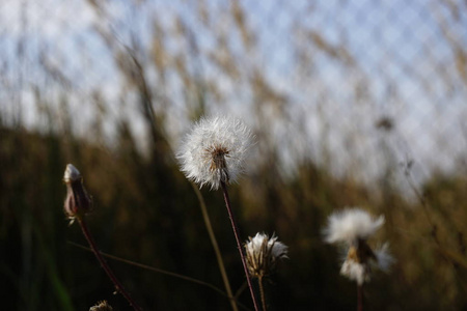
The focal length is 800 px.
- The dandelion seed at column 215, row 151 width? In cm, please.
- 3.7 centimeters
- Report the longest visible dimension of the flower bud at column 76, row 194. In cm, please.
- 2.4 centimeters
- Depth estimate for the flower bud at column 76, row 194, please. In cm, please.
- 36.0 centimeters
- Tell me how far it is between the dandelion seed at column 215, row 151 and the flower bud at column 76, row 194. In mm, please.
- 67 millimeters
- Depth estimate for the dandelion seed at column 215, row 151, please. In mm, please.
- 375 millimeters
